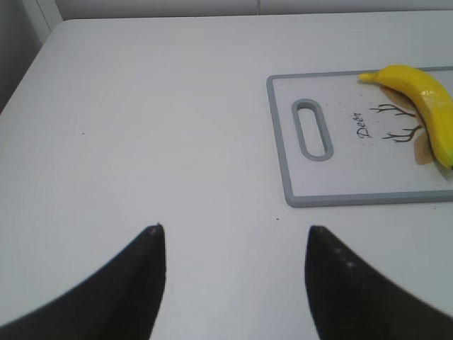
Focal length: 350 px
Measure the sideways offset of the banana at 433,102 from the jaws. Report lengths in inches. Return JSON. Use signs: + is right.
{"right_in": 9.7}
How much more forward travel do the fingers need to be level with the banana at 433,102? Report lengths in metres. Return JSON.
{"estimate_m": 0.328}
